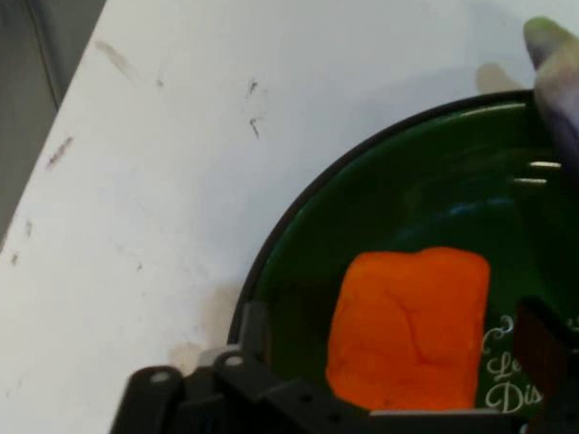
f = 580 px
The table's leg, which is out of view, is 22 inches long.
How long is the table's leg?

22 inches

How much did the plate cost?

Can't tell from the photo

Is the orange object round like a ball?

No

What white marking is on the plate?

Writing

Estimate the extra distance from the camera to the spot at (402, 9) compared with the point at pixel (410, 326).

~3.3 in

